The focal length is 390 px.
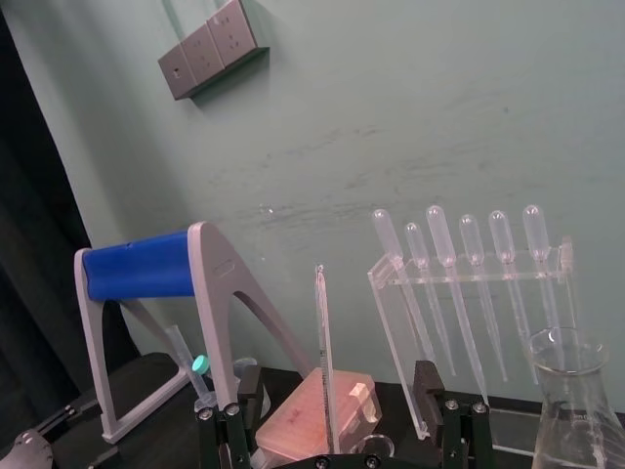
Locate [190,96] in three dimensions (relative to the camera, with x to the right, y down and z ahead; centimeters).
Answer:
(-27.4, -31.7, 83.8)

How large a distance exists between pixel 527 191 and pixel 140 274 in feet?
1.77

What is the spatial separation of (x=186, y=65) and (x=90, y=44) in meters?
0.39

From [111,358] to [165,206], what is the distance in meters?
0.45

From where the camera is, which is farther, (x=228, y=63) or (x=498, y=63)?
(x=228, y=63)

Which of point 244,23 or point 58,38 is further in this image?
point 58,38

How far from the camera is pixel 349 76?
0.63 metres

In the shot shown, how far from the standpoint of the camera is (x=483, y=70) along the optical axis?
52.3 cm

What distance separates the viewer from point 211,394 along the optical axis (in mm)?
584

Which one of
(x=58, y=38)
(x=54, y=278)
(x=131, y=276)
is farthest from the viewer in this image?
(x=58, y=38)

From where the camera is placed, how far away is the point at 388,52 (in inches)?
22.92

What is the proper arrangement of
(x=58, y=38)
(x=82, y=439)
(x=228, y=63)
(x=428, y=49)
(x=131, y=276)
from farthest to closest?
(x=58, y=38), (x=228, y=63), (x=82, y=439), (x=428, y=49), (x=131, y=276)

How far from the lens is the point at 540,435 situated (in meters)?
0.26

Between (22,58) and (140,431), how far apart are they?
1.11 metres

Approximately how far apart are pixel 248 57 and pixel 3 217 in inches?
23.68

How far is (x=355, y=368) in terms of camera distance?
2.942ft

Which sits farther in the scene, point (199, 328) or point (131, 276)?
point (199, 328)

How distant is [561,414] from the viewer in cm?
23.9

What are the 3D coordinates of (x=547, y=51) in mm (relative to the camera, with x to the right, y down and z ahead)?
(289, -237, 477)

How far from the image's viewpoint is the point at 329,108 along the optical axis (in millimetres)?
673

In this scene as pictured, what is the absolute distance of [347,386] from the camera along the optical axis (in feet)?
1.39

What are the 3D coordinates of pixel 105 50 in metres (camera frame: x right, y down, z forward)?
(-0.512, -0.464, 0.927)

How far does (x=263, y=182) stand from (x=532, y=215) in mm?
626
